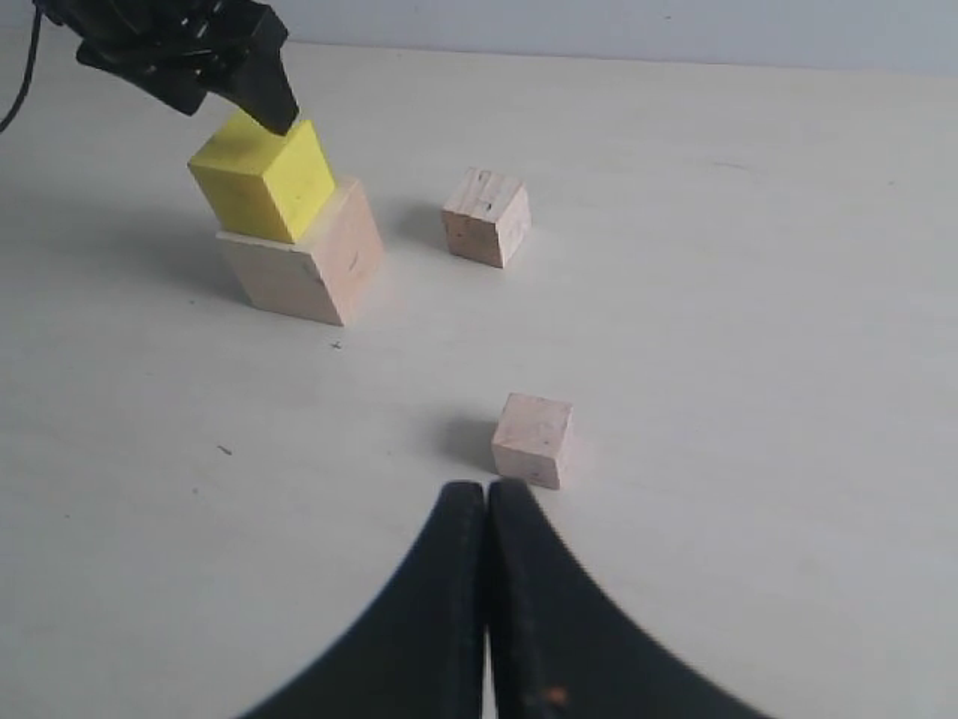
**Which way, right or left, would the yellow cube at pixel [267, 183] travel in the picture if someone kicked it straight at the pale wood cube at pixel [487, 217]?**
Right.

**Asked to hand over the right-hand one of the two as seen in the picture, which would you give, the pale wood cube at pixel [487, 217] or the yellow cube at pixel [267, 183]?**
The pale wood cube.

